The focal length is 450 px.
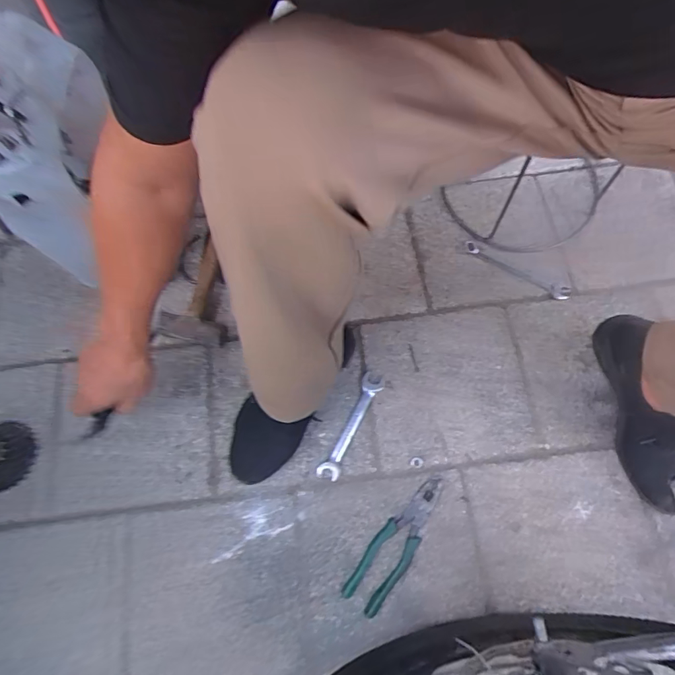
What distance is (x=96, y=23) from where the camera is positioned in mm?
790

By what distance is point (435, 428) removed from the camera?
0.691 meters

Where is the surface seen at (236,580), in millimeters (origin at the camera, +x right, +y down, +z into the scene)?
(-140, 336, 621)

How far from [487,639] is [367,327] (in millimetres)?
460

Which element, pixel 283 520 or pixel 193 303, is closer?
pixel 283 520

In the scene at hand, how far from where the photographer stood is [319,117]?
261mm

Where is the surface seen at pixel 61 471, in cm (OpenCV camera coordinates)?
(-41.7, 20.2, 67.9)

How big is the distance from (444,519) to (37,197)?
66.2 centimetres

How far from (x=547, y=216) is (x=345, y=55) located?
26.57 inches

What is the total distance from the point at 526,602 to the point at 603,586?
10.9cm

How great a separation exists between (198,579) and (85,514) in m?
0.191

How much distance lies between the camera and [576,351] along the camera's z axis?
72.6 centimetres

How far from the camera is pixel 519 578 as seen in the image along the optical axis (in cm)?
61.5

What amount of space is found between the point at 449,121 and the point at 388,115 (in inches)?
2.36

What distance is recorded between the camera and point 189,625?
1.988 ft

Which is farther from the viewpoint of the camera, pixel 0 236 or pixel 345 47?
pixel 0 236

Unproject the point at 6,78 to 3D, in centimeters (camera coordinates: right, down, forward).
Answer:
(-37.1, -29.1, 50.5)

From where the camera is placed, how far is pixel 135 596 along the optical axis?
0.613 meters

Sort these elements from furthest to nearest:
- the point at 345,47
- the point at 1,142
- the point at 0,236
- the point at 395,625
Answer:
the point at 0,236
the point at 395,625
the point at 1,142
the point at 345,47

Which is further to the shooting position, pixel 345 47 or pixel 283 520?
pixel 283 520

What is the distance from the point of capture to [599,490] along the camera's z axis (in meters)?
0.656

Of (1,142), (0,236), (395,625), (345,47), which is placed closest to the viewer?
(345,47)

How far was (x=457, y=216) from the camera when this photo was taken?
2.685 feet
